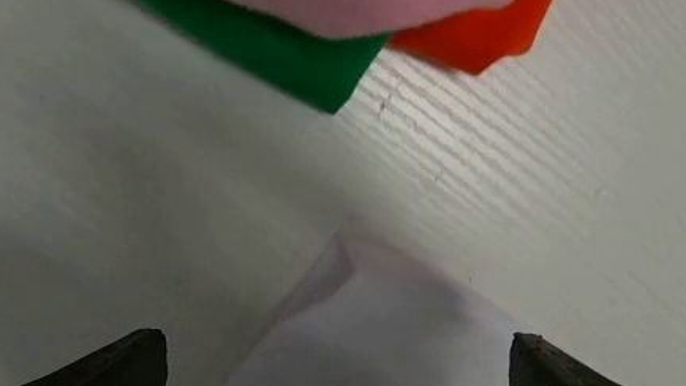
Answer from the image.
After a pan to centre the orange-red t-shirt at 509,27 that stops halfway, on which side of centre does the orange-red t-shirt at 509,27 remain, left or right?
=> right
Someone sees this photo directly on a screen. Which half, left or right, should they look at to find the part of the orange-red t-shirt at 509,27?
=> right
